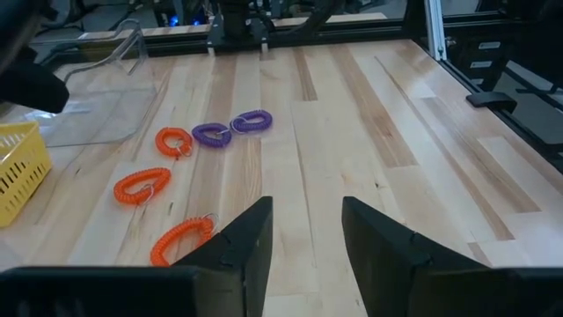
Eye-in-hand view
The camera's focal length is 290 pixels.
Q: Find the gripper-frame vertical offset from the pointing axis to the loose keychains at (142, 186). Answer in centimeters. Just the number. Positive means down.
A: 8.1
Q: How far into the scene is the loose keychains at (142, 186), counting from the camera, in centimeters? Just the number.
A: 32.2
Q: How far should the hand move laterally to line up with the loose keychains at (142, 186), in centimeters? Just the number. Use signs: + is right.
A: -17.2
